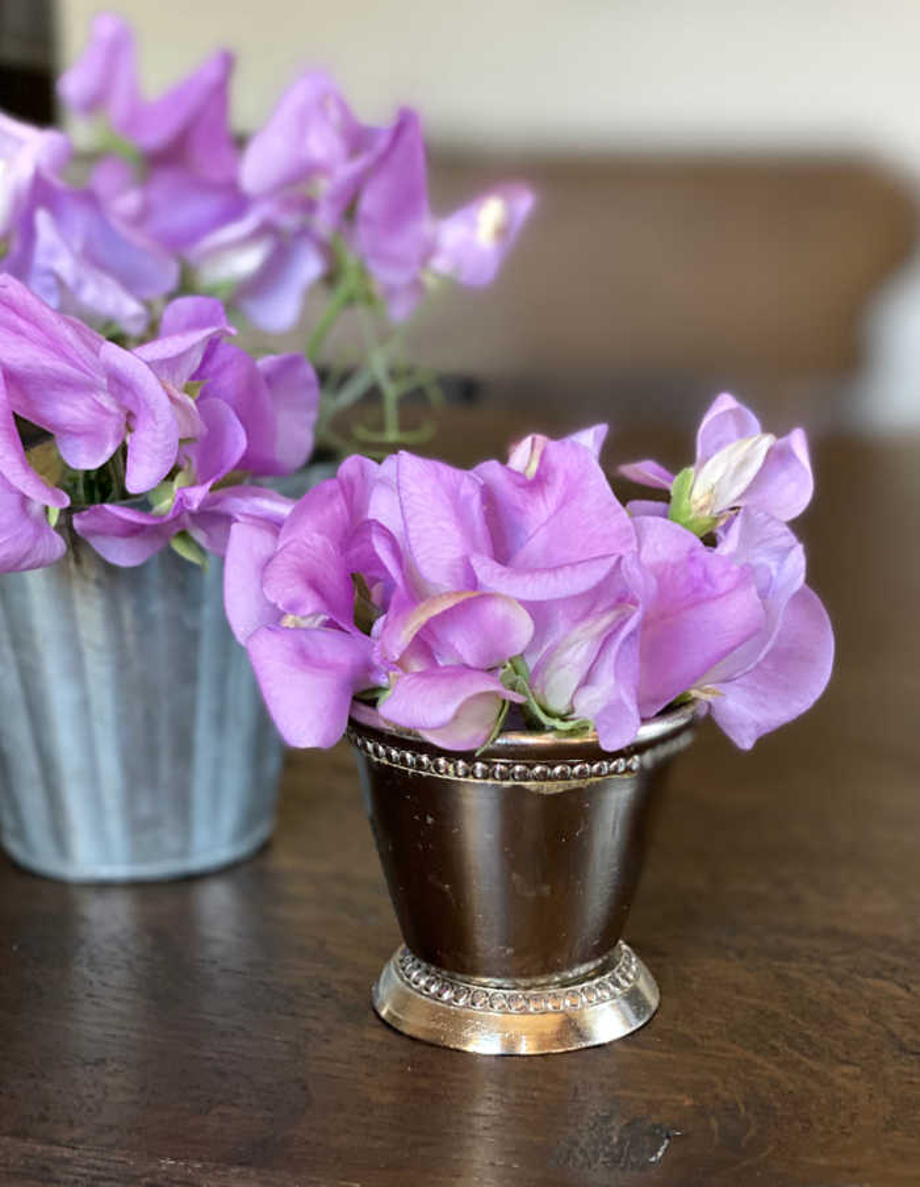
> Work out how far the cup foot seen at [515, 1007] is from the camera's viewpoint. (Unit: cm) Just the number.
49.3
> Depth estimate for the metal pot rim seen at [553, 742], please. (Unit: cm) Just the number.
46.3
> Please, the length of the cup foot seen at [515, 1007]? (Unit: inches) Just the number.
2.3
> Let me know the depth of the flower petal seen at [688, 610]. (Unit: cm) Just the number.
45.4
